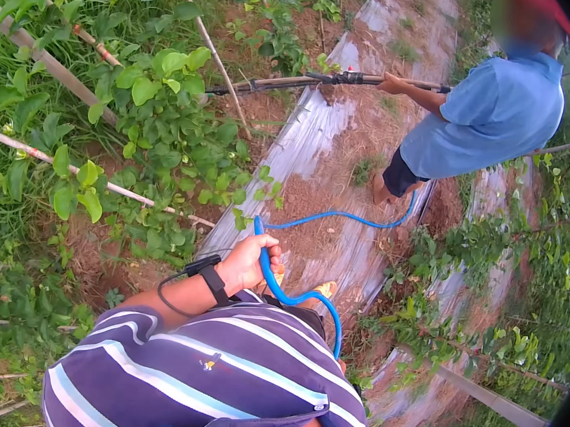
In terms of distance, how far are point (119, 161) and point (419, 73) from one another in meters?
2.390

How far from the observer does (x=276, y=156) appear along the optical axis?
1310mm

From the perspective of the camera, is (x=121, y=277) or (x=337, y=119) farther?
(x=337, y=119)

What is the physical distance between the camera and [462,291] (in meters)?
1.559

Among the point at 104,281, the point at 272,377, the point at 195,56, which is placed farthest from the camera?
the point at 104,281

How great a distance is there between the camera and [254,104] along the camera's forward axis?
128.7cm

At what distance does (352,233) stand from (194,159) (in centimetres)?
100.4

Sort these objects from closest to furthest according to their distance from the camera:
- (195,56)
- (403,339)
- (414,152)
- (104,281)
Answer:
(195,56) → (414,152) → (104,281) → (403,339)

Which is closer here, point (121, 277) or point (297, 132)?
point (121, 277)

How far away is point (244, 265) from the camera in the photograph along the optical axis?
41.3 centimetres

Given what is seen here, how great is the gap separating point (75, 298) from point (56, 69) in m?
1.204

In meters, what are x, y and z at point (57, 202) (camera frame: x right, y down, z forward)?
(-0.477, -0.020, 0.355)

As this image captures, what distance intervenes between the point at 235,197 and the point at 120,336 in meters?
0.903

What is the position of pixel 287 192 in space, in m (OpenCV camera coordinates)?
(0.014, -0.112, 1.319)

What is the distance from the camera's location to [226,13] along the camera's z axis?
1310mm

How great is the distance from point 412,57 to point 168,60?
88.09 inches

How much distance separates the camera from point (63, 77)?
0.470 metres

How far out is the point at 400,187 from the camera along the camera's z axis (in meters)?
1.103

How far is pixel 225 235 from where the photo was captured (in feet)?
3.844

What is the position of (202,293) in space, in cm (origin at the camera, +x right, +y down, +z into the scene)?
(-13.4, 13.5, 37.8)

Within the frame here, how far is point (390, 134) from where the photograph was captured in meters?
1.561

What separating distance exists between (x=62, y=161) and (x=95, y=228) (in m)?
0.790
